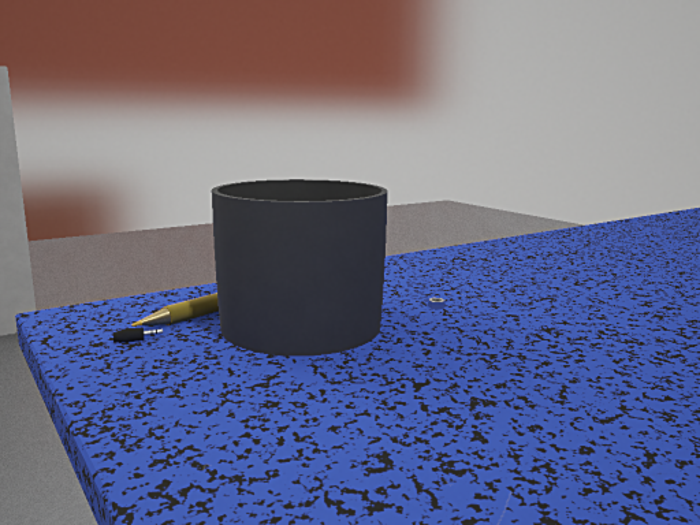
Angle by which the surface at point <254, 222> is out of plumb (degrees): 0°
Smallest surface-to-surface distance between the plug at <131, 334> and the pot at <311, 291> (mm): 43 mm
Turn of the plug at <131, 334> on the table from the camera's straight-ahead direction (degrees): 67°
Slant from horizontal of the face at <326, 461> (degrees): 0°
